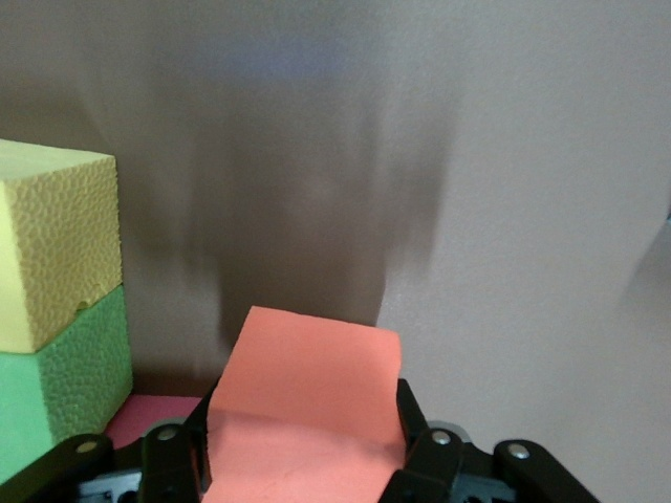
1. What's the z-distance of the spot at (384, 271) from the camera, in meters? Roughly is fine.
approx. 0.19 m
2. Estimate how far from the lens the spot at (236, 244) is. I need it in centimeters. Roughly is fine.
approx. 18 cm
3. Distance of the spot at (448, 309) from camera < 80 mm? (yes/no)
no
